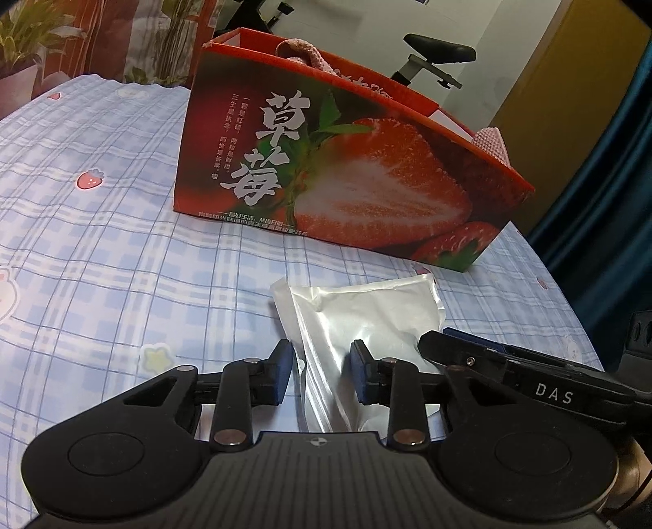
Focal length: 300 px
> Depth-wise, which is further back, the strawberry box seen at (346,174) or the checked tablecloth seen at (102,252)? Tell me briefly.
The strawberry box lies farther out.
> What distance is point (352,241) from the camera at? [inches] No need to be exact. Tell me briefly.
About 10 inches from the camera.
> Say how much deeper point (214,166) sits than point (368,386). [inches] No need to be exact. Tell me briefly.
3 inches more distance.
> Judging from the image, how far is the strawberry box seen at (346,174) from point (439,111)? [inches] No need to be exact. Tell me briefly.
Around 11 inches, point to point.
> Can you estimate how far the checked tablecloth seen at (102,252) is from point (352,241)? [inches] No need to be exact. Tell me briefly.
It's about 8 inches.
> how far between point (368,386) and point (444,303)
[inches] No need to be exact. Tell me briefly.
It comes to 7 inches.
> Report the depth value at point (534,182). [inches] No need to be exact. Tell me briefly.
About 26 inches.
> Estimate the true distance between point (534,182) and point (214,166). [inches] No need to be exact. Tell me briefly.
Straight line: 34 inches.
